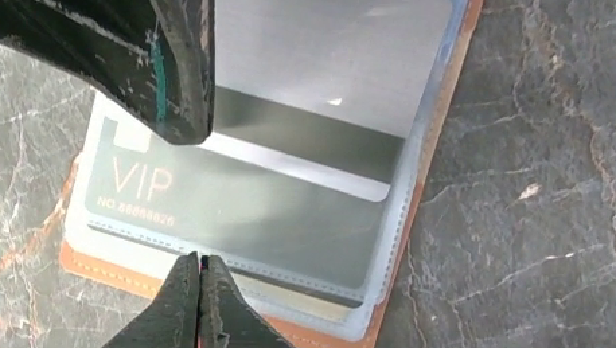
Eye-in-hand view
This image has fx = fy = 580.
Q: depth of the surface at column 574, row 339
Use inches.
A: Around 6.9in.
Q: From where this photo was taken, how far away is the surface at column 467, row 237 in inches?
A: Maybe 7.0in.
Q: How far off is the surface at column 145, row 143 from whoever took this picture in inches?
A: That's 6.6in.
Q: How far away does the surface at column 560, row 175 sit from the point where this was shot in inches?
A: The surface at column 560, row 175 sits about 6.8in away.
